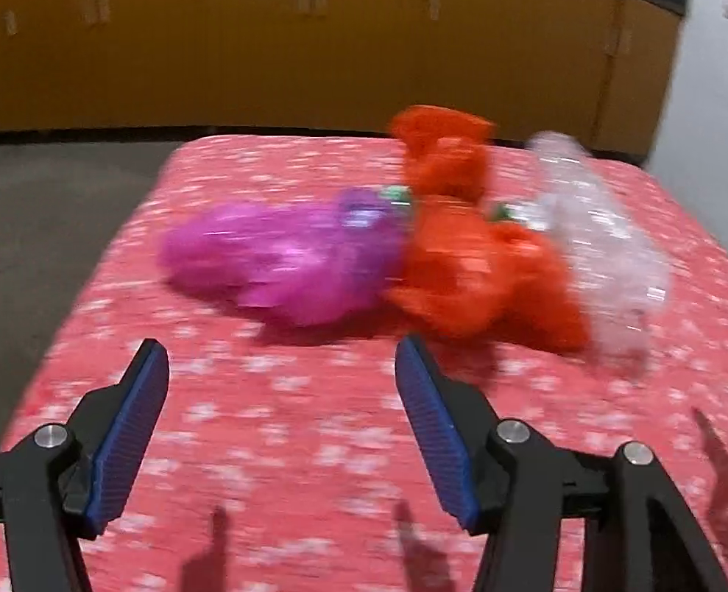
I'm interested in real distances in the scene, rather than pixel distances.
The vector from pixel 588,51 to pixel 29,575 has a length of 188cm.
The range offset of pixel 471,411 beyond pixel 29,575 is 5cm.
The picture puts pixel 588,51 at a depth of 140cm.
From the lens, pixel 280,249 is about 22cm away.
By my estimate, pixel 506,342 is 25cm from the camera.
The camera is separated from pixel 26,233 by 104cm.
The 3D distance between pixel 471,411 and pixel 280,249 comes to 15cm.
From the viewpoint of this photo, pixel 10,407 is 67cm away.
